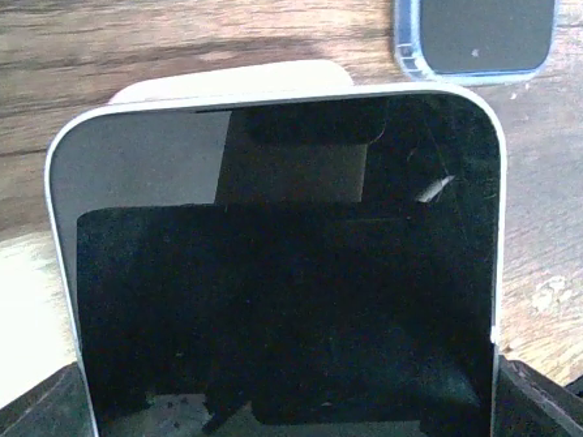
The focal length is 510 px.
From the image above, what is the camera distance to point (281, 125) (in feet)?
0.253

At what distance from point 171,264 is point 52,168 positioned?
0.080 ft

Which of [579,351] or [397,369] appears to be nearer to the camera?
[397,369]

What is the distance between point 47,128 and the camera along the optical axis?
126 millimetres

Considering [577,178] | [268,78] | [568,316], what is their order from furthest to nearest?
[568,316] → [577,178] → [268,78]

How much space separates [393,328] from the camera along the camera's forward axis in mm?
83

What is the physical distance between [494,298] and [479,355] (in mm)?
10

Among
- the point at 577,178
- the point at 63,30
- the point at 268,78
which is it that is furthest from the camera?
the point at 577,178

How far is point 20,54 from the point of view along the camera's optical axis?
0.390ft

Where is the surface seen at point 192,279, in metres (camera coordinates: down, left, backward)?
(0.010, 0.016, -0.084)

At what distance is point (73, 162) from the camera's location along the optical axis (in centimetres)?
8.1

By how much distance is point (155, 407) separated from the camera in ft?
0.287

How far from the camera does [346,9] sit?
0.522 ft

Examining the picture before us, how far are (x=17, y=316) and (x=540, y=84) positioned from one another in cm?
21.3

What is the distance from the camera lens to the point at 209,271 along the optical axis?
83 mm

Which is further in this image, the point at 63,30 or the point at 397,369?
the point at 63,30

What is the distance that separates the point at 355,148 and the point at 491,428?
0.053m

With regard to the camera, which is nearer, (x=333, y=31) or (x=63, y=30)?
(x=63, y=30)

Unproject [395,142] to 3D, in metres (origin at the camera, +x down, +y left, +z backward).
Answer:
(-0.012, -0.016, -0.077)

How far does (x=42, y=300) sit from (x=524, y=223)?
0.201 m

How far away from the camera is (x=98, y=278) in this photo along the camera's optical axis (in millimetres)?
85

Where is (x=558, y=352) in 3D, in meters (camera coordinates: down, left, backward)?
(0.074, -0.147, -0.281)

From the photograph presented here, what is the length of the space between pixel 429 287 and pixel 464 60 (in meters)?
0.118
